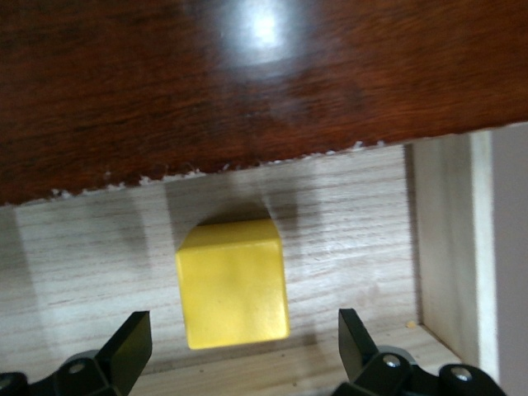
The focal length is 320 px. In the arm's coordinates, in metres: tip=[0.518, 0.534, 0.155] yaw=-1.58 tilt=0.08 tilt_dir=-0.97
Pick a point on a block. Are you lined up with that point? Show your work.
Block: pixel (233, 283)
Where the gripper would land: (245, 315)
Error right in the picture ~ -0.005 m
Error up in the picture ~ 0.023 m
Picture right, in the arm's axes = (cos(yaw), sin(yaw)) = (cos(-1.58), sin(-1.58)) = (-0.009, -1.000)
Picture up, in the arm's axes = (-sin(yaw), cos(yaw)) = (1.000, -0.009)
Move = error right * picture right + error up * picture up = -0.005 * (-0.009, -1.000) + 0.023 * (1.000, -0.009) = (0.023, 0.005) m
New position = tip + move = (0.518, 0.534) + (0.023, 0.005) = (0.541, 0.539) m
Distance to move = sqrt(0.023**2 + 0.005**2) = 0.024 m
Lined up (within 0.02 m)? 0.024 >= 0.02, so no
